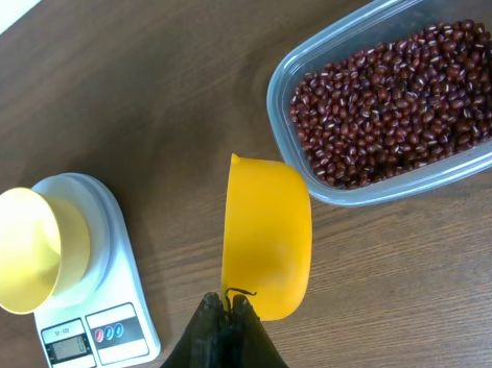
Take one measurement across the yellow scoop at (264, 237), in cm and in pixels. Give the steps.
Physical size ~ 2.7 cm
Edges: (225, 235), (310, 240)
Size in pixels = sqrt((310 - 225)**2 + (240 - 235)**2) = 85 px
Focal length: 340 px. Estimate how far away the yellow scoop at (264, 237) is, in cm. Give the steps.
Distance = focal length * physical size / size in pixels = 340 * 2.7 / 85 = 10.8 cm
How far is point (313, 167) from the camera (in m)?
0.244
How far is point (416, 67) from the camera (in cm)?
23.7
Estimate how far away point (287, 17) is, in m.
0.318
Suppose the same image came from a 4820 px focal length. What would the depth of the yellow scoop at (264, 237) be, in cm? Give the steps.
Distance = focal length * physical size / size in pixels = 4820 * 2.7 / 85 = 153.1 cm
